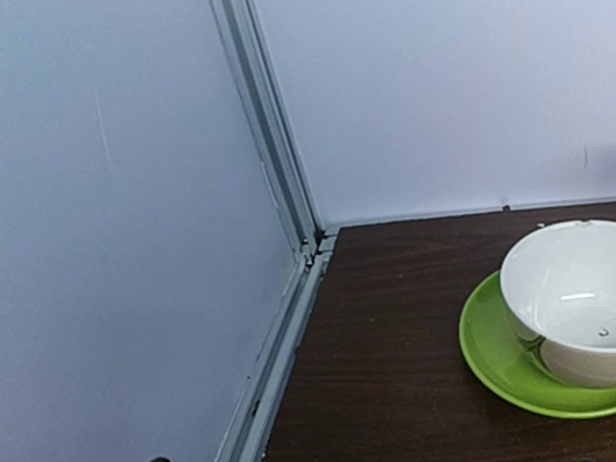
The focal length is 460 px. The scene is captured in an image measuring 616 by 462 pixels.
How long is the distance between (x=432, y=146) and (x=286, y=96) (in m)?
0.159

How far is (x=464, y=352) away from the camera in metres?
0.269

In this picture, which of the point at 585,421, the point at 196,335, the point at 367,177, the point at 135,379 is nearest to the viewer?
the point at 585,421

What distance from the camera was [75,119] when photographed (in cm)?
24.0

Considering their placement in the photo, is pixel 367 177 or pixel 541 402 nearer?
pixel 541 402

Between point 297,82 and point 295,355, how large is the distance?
0.268 meters

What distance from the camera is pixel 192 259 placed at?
0.341 meters

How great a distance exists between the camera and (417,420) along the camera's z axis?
257 millimetres

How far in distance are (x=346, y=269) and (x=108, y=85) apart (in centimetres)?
25.8

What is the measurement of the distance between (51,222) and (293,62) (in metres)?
0.304

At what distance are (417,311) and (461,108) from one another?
210mm

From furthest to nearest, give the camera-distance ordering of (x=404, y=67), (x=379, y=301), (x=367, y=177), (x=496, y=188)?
(x=367, y=177)
(x=496, y=188)
(x=404, y=67)
(x=379, y=301)

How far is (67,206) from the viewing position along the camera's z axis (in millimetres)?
231

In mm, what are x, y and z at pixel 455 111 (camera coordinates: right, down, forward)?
(143, -120, 425)

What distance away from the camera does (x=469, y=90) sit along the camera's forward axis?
41.0 cm

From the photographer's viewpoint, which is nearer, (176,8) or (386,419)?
(386,419)

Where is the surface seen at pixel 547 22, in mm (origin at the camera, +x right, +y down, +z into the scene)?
(214, -198, 354)

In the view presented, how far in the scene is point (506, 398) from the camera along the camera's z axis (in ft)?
0.759

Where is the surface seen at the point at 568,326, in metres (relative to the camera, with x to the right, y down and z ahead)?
(0.168, 0.061, 0.258)

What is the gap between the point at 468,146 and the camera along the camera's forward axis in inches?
17.27

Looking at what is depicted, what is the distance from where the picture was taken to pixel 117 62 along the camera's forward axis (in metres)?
0.276
